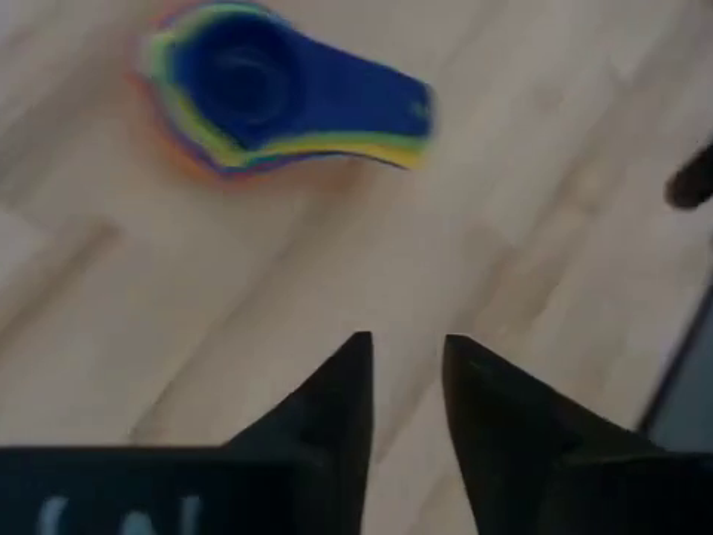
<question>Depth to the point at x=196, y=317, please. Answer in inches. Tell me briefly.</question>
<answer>The point at x=196, y=317 sits about 10.6 inches away.</answer>
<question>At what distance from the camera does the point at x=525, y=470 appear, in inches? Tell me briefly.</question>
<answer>Roughly 2.5 inches from the viewpoint.</answer>
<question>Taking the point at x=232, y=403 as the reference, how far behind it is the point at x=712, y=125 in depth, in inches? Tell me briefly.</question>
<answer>6.8 inches farther.</answer>
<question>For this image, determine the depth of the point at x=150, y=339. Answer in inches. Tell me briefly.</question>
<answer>Roughly 10.2 inches.</answer>
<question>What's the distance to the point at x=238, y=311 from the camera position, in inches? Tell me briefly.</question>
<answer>10.9 inches or so.</answer>
